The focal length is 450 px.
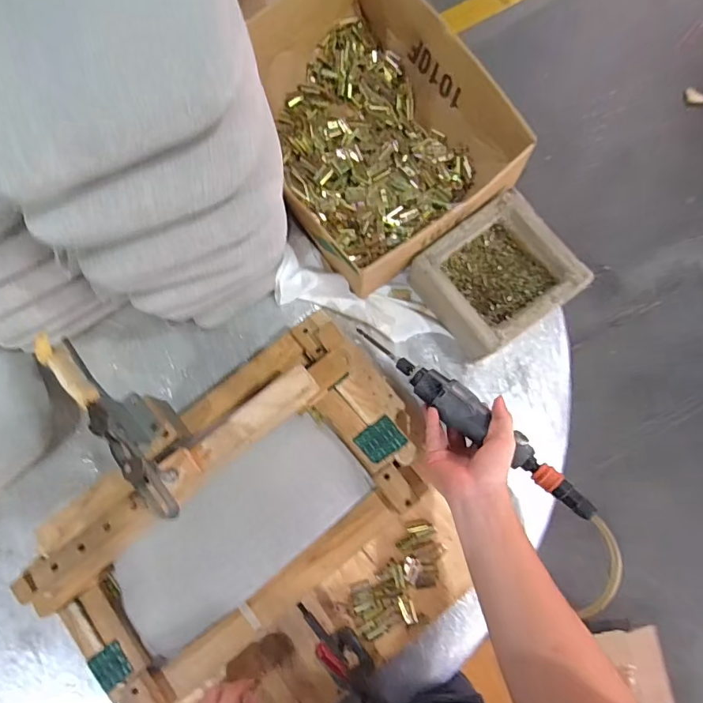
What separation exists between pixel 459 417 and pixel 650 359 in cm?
138.9

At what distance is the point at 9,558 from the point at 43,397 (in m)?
0.256

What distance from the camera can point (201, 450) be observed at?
52.4cm

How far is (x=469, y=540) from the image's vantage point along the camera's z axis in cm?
47.1

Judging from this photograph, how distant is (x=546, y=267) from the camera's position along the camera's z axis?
663 mm

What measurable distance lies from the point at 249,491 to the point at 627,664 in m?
1.229

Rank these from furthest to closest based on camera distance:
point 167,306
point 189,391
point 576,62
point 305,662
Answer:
point 576,62
point 189,391
point 305,662
point 167,306

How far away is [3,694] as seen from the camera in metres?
0.579

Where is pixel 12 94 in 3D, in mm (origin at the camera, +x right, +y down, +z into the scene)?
(-213, -160, 280)

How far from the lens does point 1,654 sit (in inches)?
22.80

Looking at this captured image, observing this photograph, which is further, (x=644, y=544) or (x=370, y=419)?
(x=644, y=544)

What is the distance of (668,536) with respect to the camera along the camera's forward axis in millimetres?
1497

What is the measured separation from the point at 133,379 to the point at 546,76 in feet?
6.415

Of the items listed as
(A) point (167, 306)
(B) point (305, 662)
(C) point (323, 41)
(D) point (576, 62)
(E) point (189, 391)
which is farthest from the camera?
(D) point (576, 62)

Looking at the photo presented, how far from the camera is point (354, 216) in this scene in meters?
0.699

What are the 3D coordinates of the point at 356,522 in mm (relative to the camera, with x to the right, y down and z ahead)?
(6, 226, 578)

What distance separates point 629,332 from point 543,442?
4.061 ft

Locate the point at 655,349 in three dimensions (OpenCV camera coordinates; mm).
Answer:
(1019, 6, 1649)

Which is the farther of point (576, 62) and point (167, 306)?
point (576, 62)

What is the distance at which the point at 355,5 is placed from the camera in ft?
2.471

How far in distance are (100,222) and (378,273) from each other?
0.362 meters

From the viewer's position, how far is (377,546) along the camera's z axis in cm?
60.1

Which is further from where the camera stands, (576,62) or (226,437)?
(576,62)
